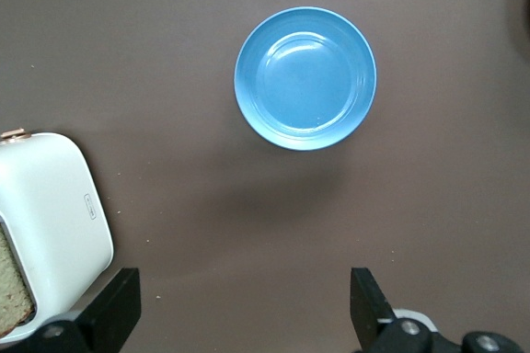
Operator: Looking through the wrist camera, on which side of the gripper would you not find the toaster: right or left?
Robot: Right
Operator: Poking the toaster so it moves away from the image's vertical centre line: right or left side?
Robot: Right
